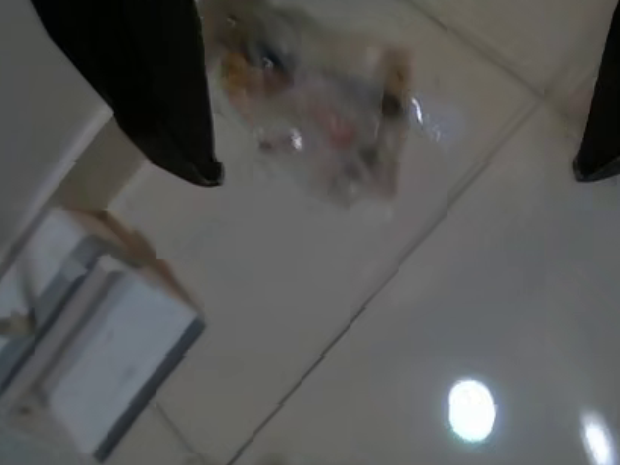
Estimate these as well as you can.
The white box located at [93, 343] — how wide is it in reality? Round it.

Best guess: 24 centimetres.

